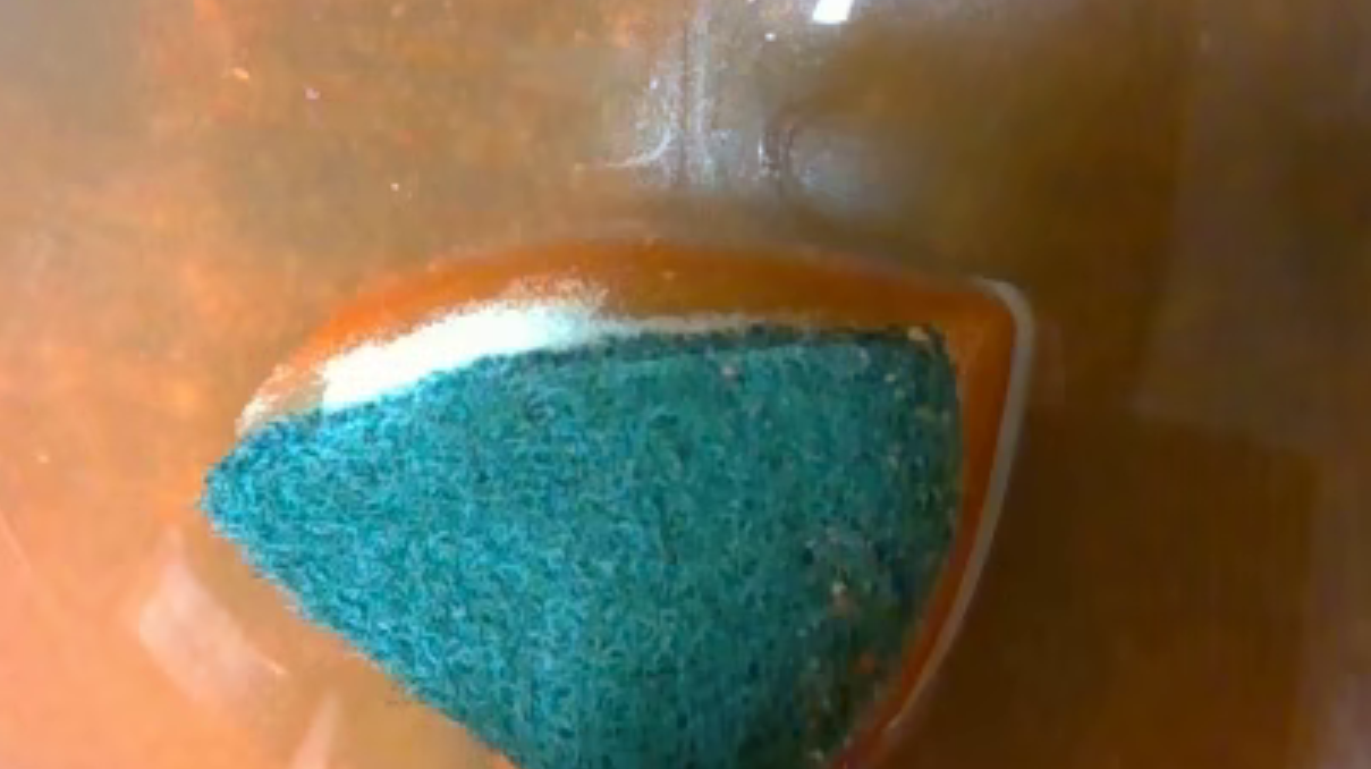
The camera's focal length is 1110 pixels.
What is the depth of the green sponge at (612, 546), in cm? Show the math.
Actual span ≈ 3.8 cm
Edges: (450, 715), (821, 331)
Span in pixels = √((821 − 450)² + (715 − 331)²) = 534 px
Depth = focal length × actual span ÷ span in pixels = 1110 × 3.8 ÷ 534 = 7.9 cm
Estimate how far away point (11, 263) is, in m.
0.098
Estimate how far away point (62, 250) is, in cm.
9.7
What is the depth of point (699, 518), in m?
0.074
